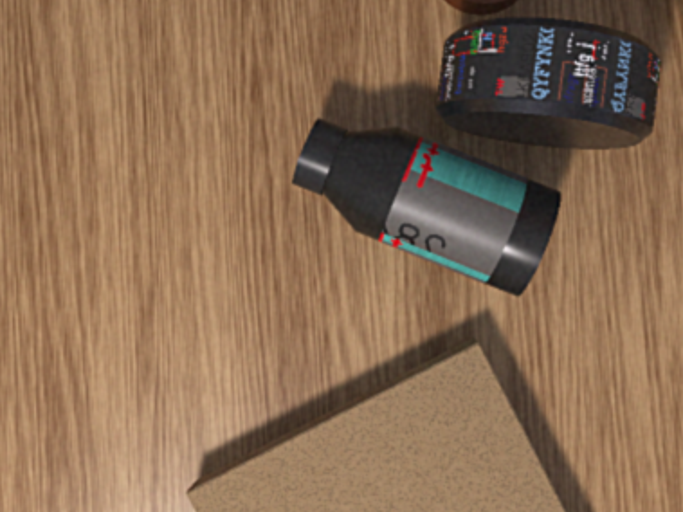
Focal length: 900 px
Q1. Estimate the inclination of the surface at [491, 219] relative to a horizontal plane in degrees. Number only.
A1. 1

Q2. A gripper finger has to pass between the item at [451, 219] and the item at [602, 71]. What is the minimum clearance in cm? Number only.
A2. 0.8

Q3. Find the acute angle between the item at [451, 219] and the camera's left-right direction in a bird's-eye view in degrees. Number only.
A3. 22

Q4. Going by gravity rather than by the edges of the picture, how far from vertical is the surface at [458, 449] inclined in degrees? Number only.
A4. 90

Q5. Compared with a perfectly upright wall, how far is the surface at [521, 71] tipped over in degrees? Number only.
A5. 68

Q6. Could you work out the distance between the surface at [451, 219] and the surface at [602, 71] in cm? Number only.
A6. 8.0

